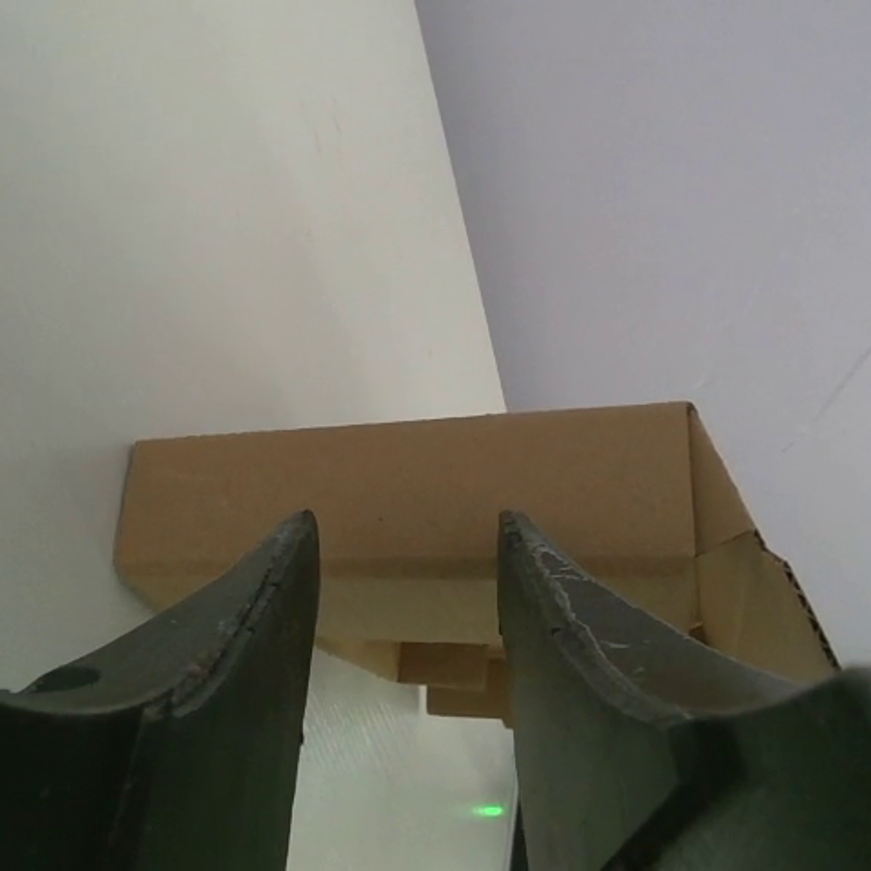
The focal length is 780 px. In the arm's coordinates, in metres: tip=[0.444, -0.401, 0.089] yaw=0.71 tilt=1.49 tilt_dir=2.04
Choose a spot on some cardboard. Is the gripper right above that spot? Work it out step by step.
Cardboard: pixel (616, 476)
Spot straight below the gripper: (83, 567)
Offset right in the picture ≈ 0.024 m
Offset up in the picture ≈ 0.016 m
Picture right, in the arm's axes = (cos(yaw), sin(yaw)) = (cos(0.71), sin(0.71)) = (0.758, 0.652)
Picture up, in the arm's axes = (-sin(yaw), cos(yaw)) = (-0.652, 0.758)
Move = offset right × picture right + offset up × picture up = 0.024 × (0.758, 0.652) + 0.016 × (-0.652, 0.758) = (0.008, 0.028) m
Goal = tip + move = (0.444, -0.401) + (0.008, 0.028) = (0.452, -0.373) m
Length of the move = √(0.008² + 0.028²) = 0.029 m
Lined up (within 0.02 m)? 0.029 ≥ 0.02, so no
